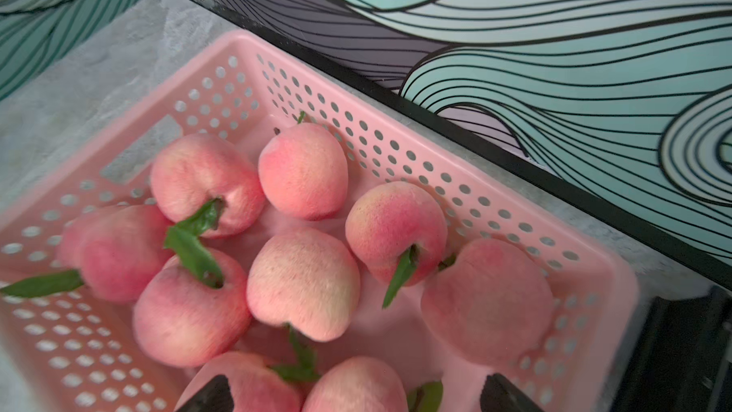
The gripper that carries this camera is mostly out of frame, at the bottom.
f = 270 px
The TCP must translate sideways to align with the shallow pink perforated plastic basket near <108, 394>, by 14.8 centimetres left.
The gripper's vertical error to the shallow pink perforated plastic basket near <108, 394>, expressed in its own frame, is 6.7 centimetres down.
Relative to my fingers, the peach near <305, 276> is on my left.
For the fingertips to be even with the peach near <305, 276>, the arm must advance 8.1 centimetres.
